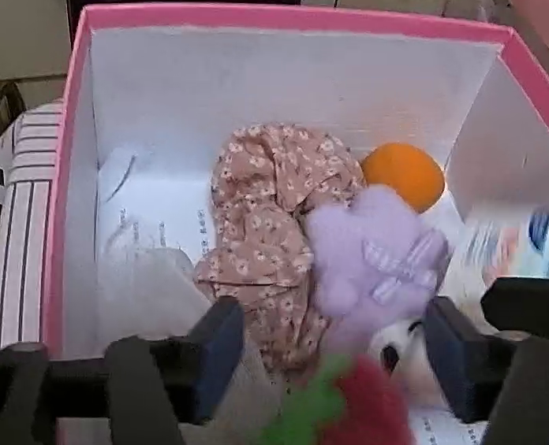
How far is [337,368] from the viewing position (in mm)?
221

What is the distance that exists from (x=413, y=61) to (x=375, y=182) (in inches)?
2.50

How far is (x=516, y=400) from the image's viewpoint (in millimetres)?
78

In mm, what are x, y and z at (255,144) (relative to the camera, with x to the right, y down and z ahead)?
(-9, -35, 265)

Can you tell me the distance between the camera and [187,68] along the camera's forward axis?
0.248 m

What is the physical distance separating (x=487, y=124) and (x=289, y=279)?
132 millimetres

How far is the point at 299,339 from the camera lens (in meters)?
0.239

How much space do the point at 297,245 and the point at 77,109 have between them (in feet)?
0.334

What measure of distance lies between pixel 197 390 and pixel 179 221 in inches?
7.53

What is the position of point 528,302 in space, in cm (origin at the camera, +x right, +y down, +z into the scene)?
(6.6, 2.2, 14.5)

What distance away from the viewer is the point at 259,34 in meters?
0.240

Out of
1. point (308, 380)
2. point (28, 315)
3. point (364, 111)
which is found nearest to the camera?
point (308, 380)

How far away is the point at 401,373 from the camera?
0.702 ft

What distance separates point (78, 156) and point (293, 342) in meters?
0.112

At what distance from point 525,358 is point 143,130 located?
0.220 metres

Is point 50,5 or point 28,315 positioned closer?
point 28,315

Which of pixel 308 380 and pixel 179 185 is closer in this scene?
pixel 308 380

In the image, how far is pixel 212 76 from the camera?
253mm

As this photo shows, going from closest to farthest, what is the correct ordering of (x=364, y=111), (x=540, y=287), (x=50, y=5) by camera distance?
(x=540, y=287) → (x=364, y=111) → (x=50, y=5)

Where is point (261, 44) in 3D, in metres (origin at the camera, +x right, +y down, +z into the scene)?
(-0.006, -0.076, 0.244)

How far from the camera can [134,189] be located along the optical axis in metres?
0.295

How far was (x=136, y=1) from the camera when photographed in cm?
75.6

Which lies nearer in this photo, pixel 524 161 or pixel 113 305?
pixel 113 305
